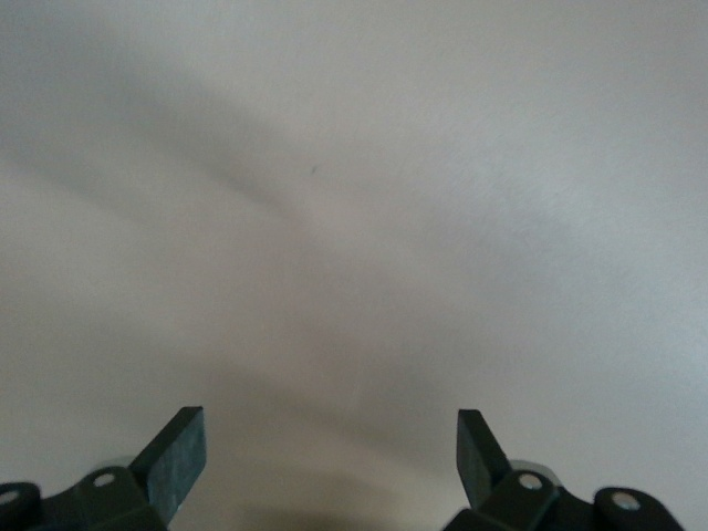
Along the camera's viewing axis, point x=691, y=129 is 10.9 in out.
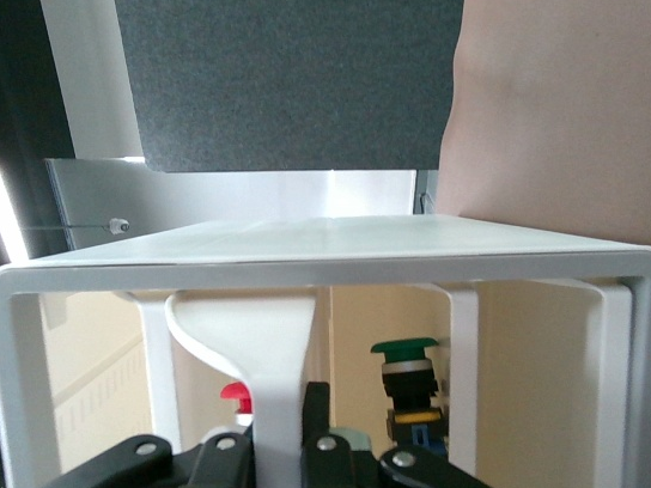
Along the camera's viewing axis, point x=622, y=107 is 9.4 in out.
